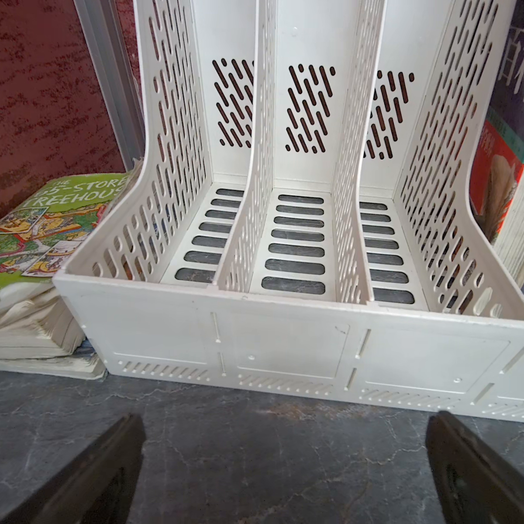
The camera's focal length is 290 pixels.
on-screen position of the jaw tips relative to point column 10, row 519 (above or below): Above.
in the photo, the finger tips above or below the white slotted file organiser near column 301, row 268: Below.
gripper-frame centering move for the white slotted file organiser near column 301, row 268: Right 1.6 cm, then down 4.7 cm.
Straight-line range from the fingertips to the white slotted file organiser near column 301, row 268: 19.5 cm.
